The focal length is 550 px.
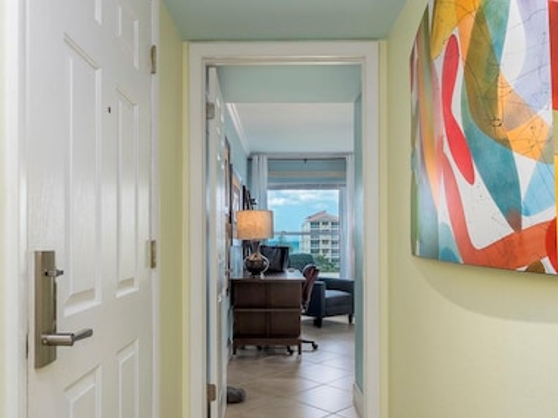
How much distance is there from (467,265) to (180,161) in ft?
5.27

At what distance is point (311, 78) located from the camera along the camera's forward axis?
142 inches

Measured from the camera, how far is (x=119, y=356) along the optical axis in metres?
1.70

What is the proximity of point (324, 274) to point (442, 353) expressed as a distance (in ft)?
22.6

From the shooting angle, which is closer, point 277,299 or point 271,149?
point 277,299

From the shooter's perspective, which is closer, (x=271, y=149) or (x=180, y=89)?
(x=180, y=89)

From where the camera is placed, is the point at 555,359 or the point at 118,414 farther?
the point at 118,414

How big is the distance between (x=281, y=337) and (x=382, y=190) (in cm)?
278

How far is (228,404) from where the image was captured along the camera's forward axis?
3767mm

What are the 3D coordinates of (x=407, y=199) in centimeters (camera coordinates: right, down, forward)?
(54, -4, 232)

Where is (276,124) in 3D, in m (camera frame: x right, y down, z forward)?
(-0.03, -0.97, 6.29)

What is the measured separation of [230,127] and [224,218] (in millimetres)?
2072

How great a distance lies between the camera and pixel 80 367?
136cm

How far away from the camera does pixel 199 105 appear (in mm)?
2787

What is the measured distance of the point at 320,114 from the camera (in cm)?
586

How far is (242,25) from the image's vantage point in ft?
8.57

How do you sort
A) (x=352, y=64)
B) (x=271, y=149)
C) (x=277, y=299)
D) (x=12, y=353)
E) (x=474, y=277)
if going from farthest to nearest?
1. (x=271, y=149)
2. (x=277, y=299)
3. (x=352, y=64)
4. (x=474, y=277)
5. (x=12, y=353)

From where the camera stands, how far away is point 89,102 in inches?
56.8

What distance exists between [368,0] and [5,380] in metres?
1.98

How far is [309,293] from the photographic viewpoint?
6.58m

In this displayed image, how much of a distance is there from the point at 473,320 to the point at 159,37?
1.62 metres

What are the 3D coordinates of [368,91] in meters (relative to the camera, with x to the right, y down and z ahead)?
(0.45, -0.59, 2.78)

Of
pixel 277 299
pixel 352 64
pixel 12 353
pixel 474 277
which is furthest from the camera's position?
pixel 277 299
